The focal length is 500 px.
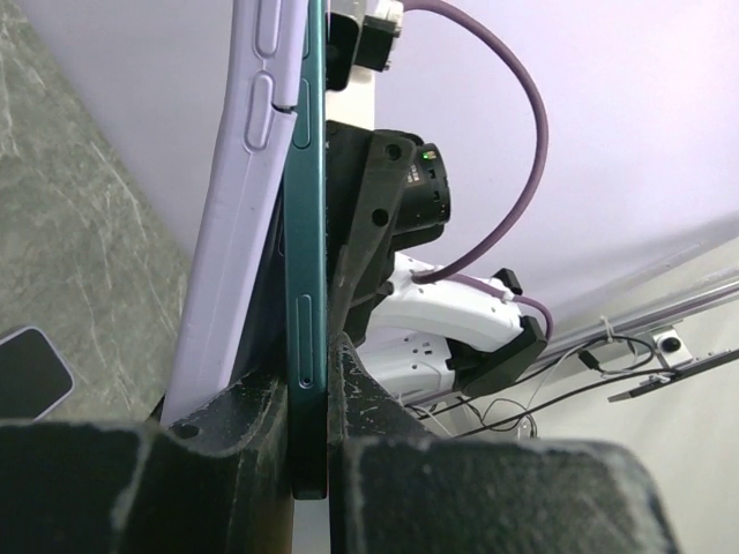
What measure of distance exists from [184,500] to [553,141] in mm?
807

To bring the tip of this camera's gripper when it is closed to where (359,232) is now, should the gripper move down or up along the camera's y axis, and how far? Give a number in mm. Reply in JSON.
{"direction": "up", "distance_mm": 38}

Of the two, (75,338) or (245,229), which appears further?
(75,338)

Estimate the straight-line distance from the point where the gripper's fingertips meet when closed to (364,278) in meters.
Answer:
0.093

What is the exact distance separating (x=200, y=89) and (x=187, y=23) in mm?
86

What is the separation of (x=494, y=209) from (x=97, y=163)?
58.8 cm

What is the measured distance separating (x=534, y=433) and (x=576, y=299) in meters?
0.239

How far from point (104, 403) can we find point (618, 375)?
66.5cm

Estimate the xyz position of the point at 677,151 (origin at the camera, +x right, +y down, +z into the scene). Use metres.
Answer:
(0.465, -0.190, 0.781)

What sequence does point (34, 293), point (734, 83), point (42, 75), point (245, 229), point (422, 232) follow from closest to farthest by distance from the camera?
point (245, 229) < point (422, 232) < point (34, 293) < point (42, 75) < point (734, 83)

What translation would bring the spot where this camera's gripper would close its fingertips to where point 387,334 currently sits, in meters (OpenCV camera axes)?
(0.034, 0.044, 0.399)

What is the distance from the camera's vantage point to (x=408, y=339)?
0.545 meters

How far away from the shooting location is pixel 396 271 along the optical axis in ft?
1.363

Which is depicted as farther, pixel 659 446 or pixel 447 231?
pixel 659 446

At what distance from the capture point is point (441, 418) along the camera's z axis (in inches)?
35.09

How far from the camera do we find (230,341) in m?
0.092

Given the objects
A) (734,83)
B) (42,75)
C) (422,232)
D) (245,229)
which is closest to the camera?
(245,229)

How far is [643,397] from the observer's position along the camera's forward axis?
1.087m

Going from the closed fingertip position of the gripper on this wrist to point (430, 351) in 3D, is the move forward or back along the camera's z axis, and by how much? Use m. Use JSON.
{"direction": "forward", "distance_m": 0.392}

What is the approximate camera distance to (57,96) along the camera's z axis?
0.633m

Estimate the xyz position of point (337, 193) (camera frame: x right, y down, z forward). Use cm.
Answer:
(-1.5, -4.0, 23.8)

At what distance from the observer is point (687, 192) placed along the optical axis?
812 millimetres

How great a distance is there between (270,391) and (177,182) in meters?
0.741

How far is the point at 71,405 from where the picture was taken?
0.465m

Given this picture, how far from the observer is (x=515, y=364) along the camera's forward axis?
514 mm

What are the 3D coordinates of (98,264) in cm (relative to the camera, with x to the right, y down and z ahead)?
(-32.7, -1.5, 58.0)

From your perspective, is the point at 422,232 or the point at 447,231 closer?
the point at 422,232
